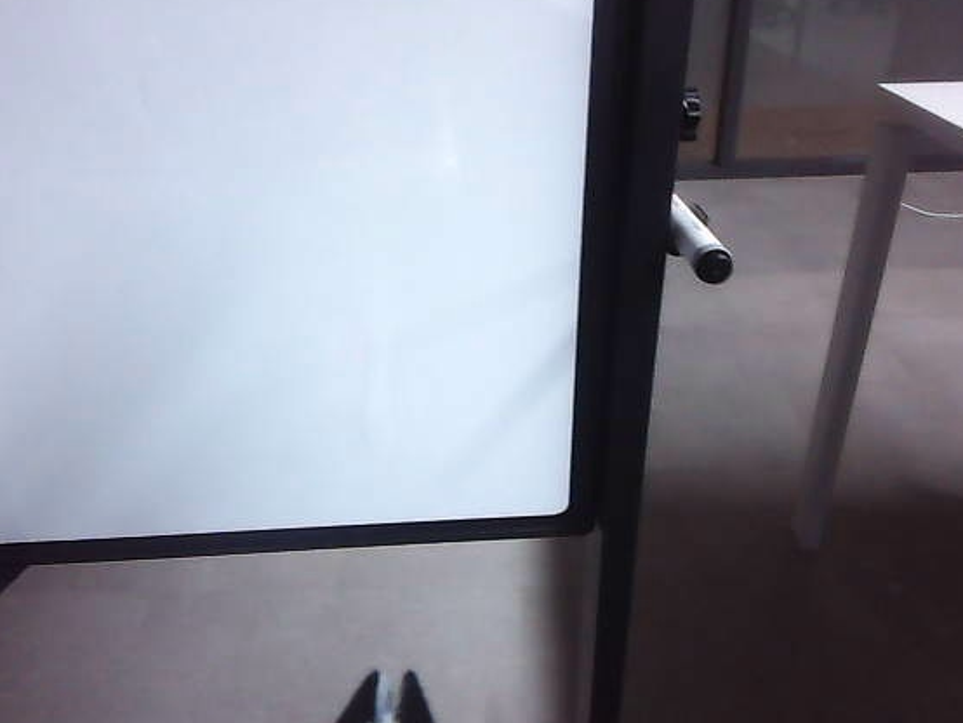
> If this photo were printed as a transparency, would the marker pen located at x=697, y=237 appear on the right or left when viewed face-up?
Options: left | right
right
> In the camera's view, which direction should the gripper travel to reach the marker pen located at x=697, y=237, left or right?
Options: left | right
right
